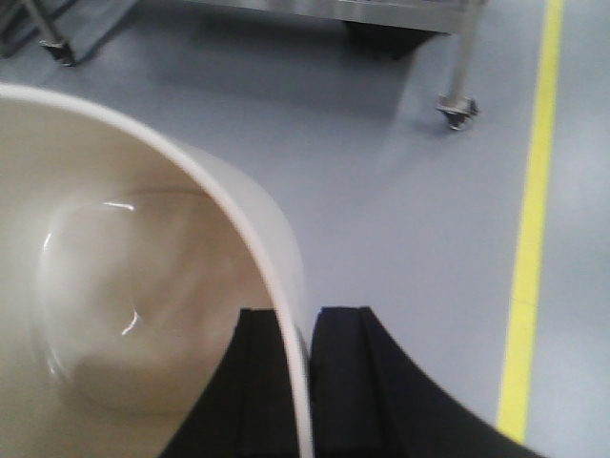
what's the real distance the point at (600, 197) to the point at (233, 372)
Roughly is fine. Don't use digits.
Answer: One hundred forty-one centimetres.
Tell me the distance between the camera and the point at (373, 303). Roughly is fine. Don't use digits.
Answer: One hundred sixteen centimetres.
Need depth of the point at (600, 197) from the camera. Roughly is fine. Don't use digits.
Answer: One hundred twenty-five centimetres.
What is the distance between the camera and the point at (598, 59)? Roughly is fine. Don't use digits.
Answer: One hundred fifty-one centimetres.
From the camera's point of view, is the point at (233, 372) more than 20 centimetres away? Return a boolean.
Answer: False
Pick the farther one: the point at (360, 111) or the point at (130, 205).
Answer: The point at (360, 111).
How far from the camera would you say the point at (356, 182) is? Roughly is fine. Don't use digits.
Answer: One hundred thirty-nine centimetres.
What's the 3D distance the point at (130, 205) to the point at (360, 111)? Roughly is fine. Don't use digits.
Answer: One hundred forty-four centimetres.
